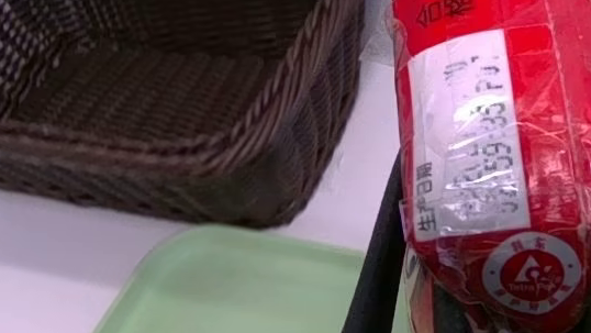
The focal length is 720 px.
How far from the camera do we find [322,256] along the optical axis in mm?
372

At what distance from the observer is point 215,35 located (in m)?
0.50

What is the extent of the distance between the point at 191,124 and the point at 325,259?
0.15 metres

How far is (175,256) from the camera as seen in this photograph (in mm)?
403

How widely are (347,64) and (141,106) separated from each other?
154mm

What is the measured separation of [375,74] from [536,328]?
0.40 metres

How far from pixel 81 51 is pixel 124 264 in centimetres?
20.6

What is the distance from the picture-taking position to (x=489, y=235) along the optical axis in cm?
7.7

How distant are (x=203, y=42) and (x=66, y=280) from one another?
0.604ft

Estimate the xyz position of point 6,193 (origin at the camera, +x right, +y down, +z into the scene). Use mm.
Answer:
(-179, 18, 496)

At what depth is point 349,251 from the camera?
0.36 meters

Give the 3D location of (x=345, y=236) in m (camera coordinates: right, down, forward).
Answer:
(0.028, 0.038, 0.388)

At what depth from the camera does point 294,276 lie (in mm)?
376

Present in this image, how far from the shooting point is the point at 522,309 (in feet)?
0.27

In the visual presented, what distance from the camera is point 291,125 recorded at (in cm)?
35.2

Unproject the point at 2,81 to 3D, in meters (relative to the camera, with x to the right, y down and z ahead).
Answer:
(-0.194, -0.057, 0.533)

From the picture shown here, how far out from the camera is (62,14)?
0.56 m
